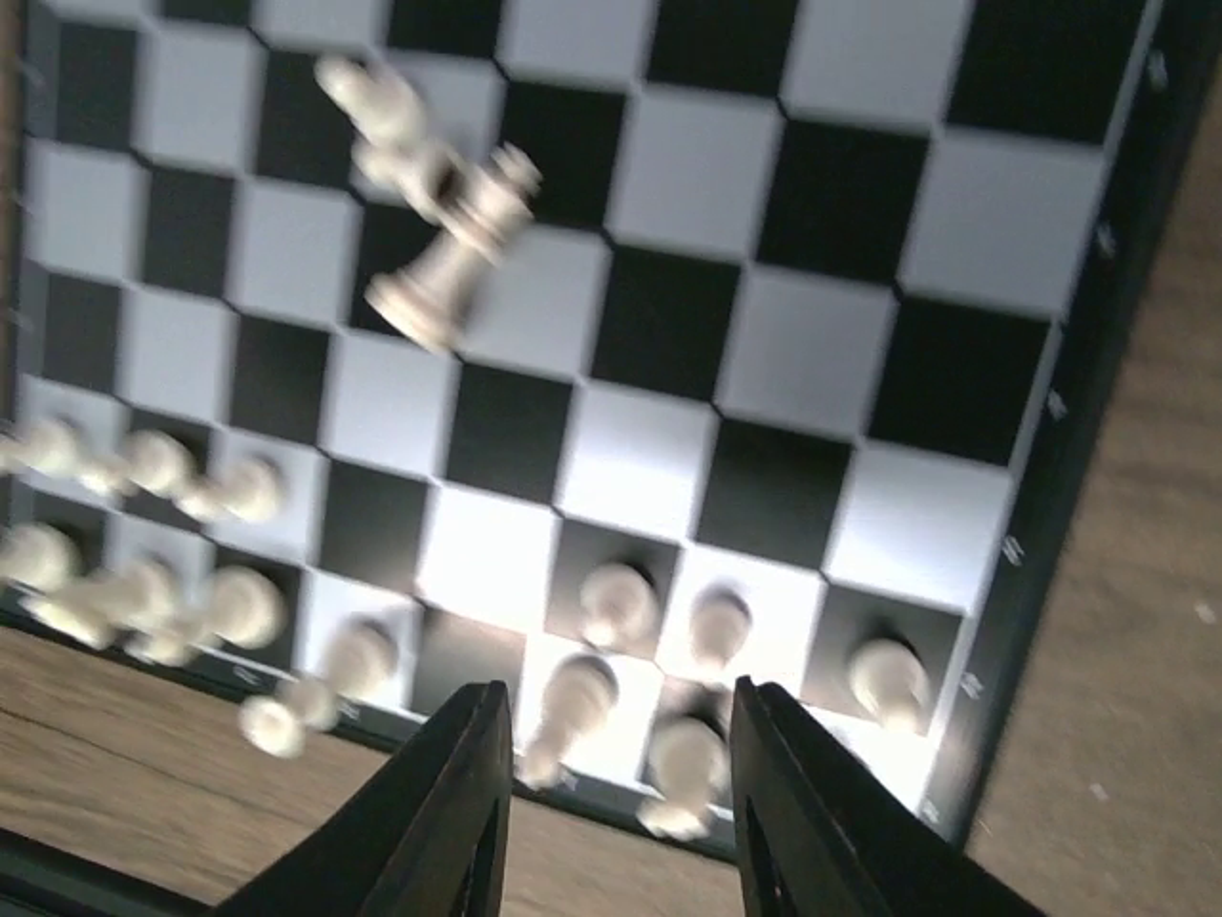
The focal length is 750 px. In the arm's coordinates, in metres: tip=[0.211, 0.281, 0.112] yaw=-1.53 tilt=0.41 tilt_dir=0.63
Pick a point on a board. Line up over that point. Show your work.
Board: pixel (688, 163)
Spot straight below the gripper: (700, 574)
Offset right in the picture: about -0.003 m
Offset up in the picture: about 0.091 m
Picture right, in the arm's axes = (cos(yaw), sin(yaw)) = (cos(-1.53), sin(-1.53)) = (0.041, -0.999)
Picture up, in the arm's axes = (-sin(yaw), cos(yaw)) = (0.999, 0.041)
Move = offset right * picture right + offset up * picture up = -0.003 * (0.041, -0.999) + 0.091 * (0.999, 0.041) = (0.091, 0.007) m
New position = tip + move = (0.211, 0.281) + (0.091, 0.007) = (0.302, 0.288) m
Distance to move = sqrt(0.091^2 + 0.007^2) = 0.091 m
Lined up to begin with (within 0.02 m)? 0.091 >= 0.02, so no
